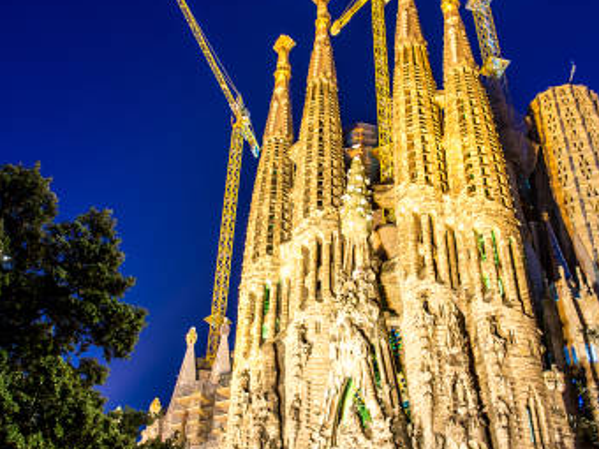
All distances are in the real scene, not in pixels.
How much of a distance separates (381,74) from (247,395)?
3139 centimetres

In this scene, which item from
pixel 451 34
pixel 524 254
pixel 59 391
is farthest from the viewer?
pixel 451 34

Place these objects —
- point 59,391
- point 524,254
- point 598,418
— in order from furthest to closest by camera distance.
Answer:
point 524,254 > point 598,418 > point 59,391

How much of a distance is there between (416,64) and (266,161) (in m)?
11.2

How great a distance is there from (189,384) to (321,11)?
2874 cm

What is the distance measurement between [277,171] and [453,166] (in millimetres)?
11708

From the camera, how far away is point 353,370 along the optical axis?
102 feet

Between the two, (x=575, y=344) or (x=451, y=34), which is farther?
(x=451, y=34)

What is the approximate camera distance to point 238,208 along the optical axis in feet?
225

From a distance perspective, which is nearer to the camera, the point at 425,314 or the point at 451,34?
the point at 425,314

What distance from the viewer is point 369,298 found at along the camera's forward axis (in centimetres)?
3295

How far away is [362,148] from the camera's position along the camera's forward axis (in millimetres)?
50007

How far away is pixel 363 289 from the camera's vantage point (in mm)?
33263

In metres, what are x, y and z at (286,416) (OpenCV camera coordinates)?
(-0.60, 8.96, 31.62)

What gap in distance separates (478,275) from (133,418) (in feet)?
66.7

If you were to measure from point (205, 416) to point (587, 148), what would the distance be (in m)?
30.6

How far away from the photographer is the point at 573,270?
40.7 metres

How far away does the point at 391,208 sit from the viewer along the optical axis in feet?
134

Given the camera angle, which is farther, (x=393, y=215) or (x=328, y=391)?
(x=393, y=215)

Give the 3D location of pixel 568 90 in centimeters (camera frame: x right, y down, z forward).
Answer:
(1911, -952, 4773)

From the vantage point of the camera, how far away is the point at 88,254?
49.2ft

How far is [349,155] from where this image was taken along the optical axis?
1928 inches

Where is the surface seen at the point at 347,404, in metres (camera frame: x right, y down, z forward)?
(2.21, 8.13, 30.60)
